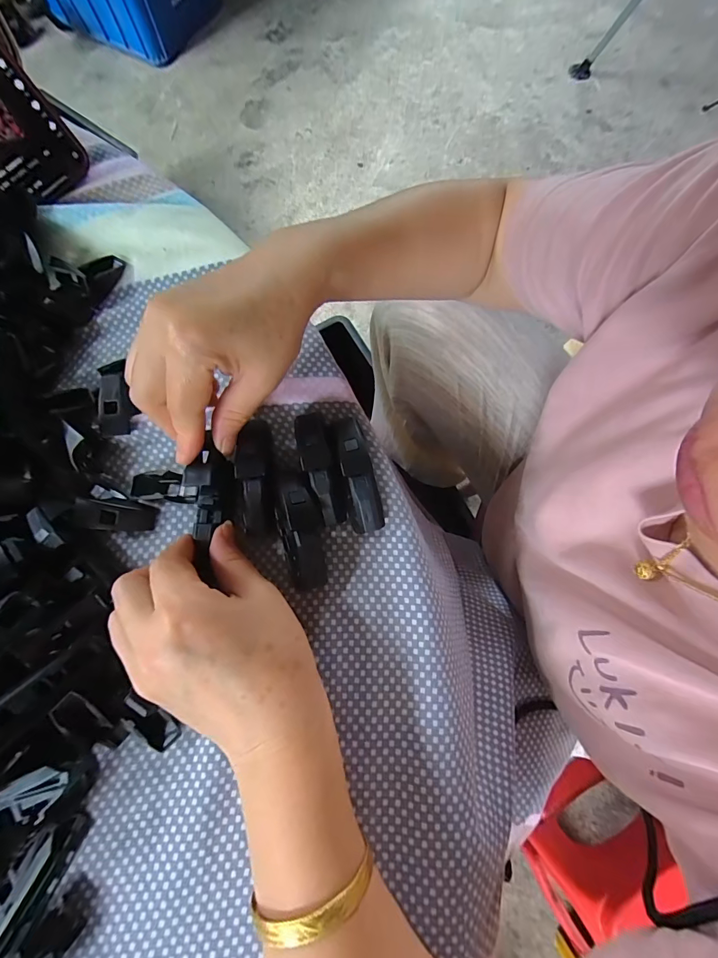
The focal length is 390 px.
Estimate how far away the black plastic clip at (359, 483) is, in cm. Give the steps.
Opposite edges: (348, 417), (370, 534)
Real size ≈ 7.3 cm
Apparent size = √((370 − 348)² + (534 − 417)²) = 119 px
Depth = focal length × real size / apparent size = 390 × 7.3 / 119 = 23.9 cm
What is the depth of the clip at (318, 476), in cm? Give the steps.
Opposite edges: (306, 414), (335, 526)
Real size ≈ 7.1 cm
Apparent size = √((335 − 306)² + (526 − 414)²) = 116 px
Depth = focal length × real size / apparent size = 390 × 7.1 / 116 = 23.9 cm
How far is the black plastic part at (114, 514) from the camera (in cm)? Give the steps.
Opposite edges: (72, 514), (158, 517)
Real size ≈ 5.2 cm
Apparent size = √((158 − 72)² + (517 − 514)²) = 86 px
Depth = focal length × real size / apparent size = 390 × 5.2 / 86 = 23.6 cm
